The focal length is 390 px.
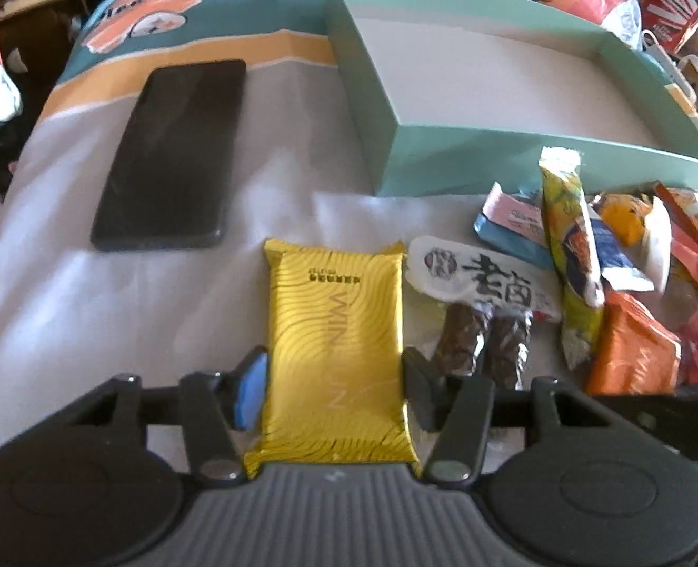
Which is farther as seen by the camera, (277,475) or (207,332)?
(207,332)

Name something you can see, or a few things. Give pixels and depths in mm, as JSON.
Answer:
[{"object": "white cloth", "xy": [135, 302], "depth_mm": 175}, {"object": "yellow packet", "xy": [336, 354], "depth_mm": 153}, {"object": "black phone", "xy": [171, 155], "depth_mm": 208}, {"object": "mint box", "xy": [530, 155], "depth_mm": 206}]

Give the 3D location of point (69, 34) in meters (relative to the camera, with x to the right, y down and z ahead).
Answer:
(-0.432, -0.381, 0.398)

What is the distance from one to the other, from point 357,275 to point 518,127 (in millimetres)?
212

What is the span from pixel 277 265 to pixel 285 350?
0.038 m

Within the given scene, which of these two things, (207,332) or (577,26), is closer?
(207,332)

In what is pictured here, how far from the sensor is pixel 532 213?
8.62 inches

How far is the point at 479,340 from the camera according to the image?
0.575 ft

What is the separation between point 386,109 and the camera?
18.6 centimetres

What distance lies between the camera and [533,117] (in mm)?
288

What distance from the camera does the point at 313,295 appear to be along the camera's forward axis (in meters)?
0.162

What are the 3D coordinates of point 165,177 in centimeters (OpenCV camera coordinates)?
(-10.5, -6.0, 20.0)

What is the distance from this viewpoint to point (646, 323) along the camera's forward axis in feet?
0.555

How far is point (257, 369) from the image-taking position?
0.129m

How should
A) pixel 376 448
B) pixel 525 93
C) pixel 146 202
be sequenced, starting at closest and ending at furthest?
pixel 376 448, pixel 146 202, pixel 525 93

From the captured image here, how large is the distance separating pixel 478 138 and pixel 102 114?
10.18 inches

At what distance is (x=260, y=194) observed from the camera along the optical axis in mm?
211

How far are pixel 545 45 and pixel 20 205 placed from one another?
547 millimetres
